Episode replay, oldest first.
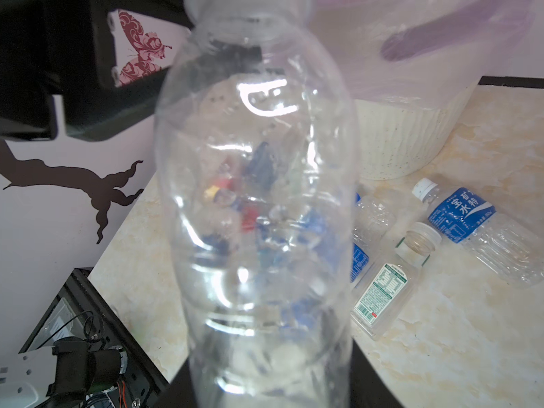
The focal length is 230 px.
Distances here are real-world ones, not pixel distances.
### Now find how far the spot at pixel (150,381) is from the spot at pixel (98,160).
About 0.506 meters.

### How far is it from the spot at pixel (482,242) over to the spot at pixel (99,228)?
Approximately 0.844 meters.

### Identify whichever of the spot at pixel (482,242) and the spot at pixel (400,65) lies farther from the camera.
The spot at pixel (482,242) is the more distant one.

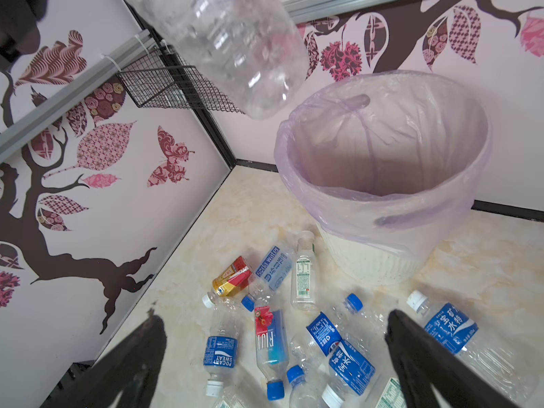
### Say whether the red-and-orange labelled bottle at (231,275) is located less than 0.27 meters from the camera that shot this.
No.

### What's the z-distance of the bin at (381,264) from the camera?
Looks like 0.388 meters.

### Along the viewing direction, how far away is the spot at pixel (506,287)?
I'd say 0.408 meters.

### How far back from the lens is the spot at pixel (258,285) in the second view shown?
Depth: 0.517 meters.

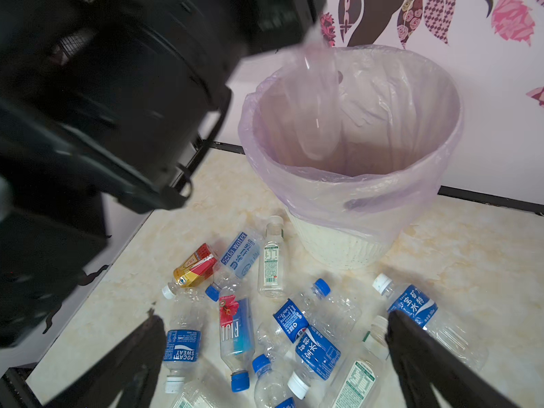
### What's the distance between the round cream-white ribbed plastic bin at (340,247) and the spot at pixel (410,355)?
Just about 0.304 meters.

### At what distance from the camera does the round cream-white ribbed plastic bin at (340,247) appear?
That's 0.378 meters.

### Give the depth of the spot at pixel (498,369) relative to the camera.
Depth: 0.351 meters.

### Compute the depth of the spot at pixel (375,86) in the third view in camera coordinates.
0.379 meters, roughly.

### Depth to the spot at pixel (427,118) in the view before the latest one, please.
Roughly 0.379 meters.

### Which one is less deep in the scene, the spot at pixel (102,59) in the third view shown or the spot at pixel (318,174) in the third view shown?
Going with the spot at pixel (102,59) in the third view shown.

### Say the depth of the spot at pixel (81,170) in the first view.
Looks like 0.585 meters.

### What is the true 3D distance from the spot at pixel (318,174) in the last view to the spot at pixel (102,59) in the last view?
Approximately 0.193 meters.

